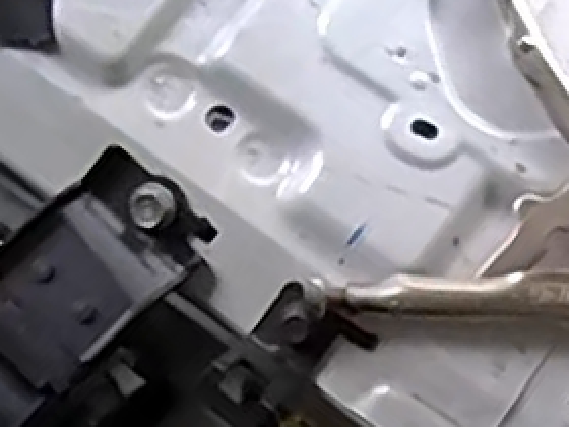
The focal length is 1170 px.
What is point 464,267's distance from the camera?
1.542 feet

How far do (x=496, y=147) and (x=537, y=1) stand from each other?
69 millimetres

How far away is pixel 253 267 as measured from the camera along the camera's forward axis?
48.2cm

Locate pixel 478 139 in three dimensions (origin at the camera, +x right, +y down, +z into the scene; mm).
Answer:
(79, -30, 471)

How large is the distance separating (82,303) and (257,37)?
13.0 centimetres

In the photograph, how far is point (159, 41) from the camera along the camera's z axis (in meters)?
0.50

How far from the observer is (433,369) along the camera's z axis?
46.5cm

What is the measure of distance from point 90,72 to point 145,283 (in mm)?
94

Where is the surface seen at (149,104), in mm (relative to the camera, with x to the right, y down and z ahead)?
(-57, -46, 493)

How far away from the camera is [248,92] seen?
48.7 centimetres

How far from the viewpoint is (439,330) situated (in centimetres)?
46.2

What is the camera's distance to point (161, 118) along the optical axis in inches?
19.38

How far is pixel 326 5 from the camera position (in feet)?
1.61

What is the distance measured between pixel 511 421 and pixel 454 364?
3.1 centimetres

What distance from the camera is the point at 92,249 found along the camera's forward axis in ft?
1.57

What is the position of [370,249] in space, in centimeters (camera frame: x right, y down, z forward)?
(3.5, 1.4, 46.9)
